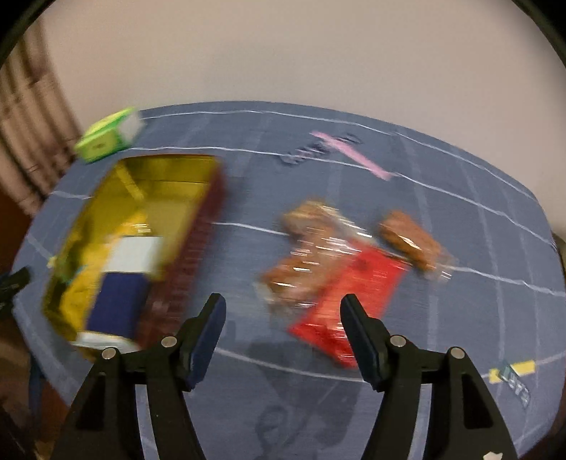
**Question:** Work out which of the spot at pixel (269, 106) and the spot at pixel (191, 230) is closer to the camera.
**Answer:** spot at pixel (191, 230)

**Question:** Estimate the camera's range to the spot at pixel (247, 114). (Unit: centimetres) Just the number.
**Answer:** 37.0

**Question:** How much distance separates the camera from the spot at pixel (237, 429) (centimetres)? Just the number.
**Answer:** 12.3

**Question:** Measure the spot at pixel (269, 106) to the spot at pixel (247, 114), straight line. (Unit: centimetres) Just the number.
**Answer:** 4.9

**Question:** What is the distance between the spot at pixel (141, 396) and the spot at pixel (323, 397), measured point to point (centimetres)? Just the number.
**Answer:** 16.7

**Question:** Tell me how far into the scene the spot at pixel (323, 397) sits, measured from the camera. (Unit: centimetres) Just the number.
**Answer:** 14.0

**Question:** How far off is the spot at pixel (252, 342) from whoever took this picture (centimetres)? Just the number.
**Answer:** 16.9

